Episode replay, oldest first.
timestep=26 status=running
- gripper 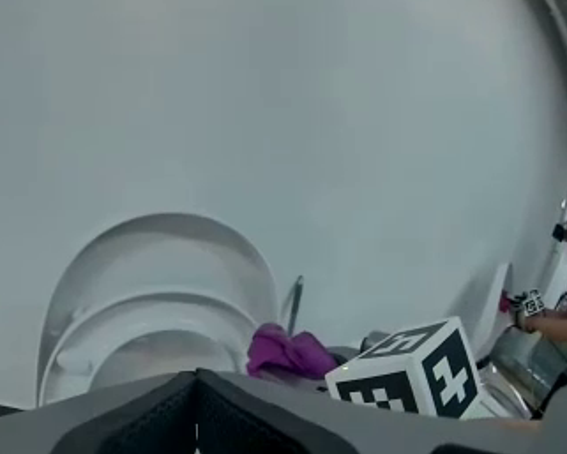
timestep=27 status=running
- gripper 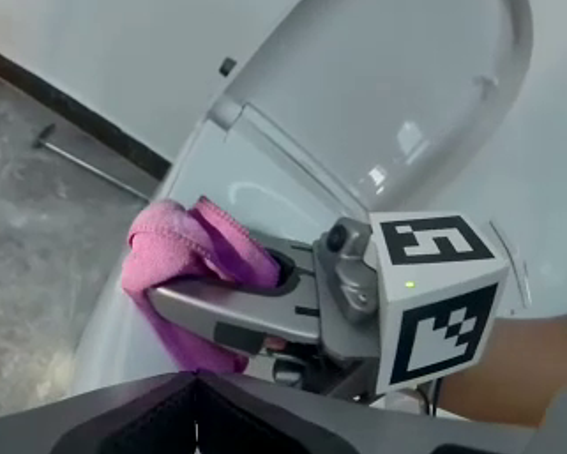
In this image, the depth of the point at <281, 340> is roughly 5.5 inches.
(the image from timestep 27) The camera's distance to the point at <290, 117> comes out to 17.4 inches.
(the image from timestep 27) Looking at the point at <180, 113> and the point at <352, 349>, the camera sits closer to the point at <352, 349>.
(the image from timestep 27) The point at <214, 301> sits 5.3 inches from the camera.
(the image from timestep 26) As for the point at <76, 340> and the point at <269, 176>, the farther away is the point at <269, 176>.
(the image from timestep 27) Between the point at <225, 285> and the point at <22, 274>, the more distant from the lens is the point at <22, 274>.
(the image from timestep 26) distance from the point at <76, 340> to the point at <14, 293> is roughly 18.8 inches
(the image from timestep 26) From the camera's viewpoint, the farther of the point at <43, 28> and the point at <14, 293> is the point at <14, 293>.
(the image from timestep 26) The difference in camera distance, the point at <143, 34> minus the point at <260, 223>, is -10.8 inches.
